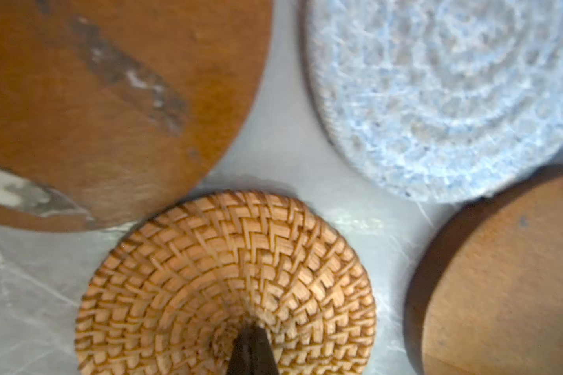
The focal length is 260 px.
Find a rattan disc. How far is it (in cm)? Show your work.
Location: (236, 260)
Edge pixels: (78, 312), (374, 311)
Apparent span = √((374 − 78)² + (312 − 311)²) = 296 px
Physical span ≈ 10.2 cm
Depth = focal length × physical span ÷ apparent span = 260 × 10.2 ÷ 296 = 9.0 cm
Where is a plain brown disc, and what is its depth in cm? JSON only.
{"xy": [521, 311], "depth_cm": 10.0}
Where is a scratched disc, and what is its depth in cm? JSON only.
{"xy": [71, 84], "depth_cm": 6.4}
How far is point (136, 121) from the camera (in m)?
0.068
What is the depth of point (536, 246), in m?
0.093
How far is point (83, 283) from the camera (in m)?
0.089
